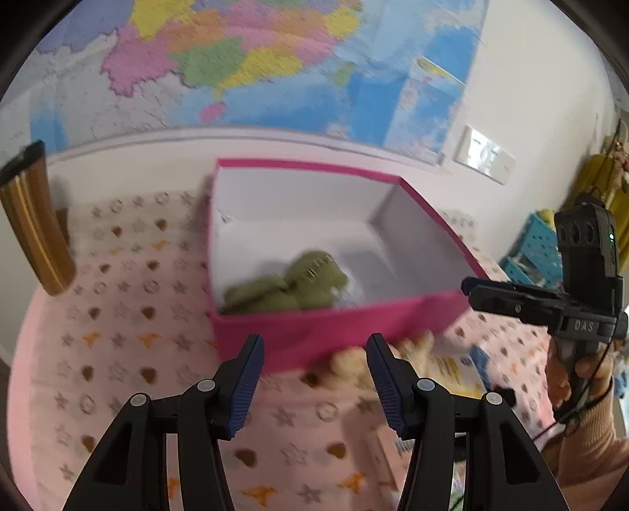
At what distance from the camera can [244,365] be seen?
8.8cm

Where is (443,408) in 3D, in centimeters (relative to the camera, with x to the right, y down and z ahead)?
(4.0, 4.2, 6.0)

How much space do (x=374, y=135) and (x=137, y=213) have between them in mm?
387

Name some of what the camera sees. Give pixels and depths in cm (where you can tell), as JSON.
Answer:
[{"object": "green plush toy", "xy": [291, 284], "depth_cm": 21.2}, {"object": "open pink box", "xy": [337, 334], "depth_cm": 17.9}, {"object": "gold tumbler", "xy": [35, 219]}, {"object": "cream teddy bear", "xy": [349, 363], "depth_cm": 19.1}]

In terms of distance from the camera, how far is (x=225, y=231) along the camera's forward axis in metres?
0.33

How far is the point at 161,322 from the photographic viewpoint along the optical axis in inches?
8.57

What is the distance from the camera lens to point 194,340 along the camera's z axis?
216mm

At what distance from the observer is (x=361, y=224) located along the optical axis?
0.42m

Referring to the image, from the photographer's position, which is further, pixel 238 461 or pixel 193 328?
pixel 193 328

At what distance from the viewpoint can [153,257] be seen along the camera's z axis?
0.911 feet

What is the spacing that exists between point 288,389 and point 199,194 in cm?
28.7

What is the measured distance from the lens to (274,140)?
12.07 inches

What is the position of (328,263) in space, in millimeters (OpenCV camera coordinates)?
(12, -11, 223)

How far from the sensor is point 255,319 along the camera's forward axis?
0.14 meters

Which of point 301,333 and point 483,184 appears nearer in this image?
point 301,333

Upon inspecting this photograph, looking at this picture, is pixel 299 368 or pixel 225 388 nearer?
pixel 225 388

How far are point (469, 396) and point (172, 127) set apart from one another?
0.49m

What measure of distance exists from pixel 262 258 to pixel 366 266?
0.488ft
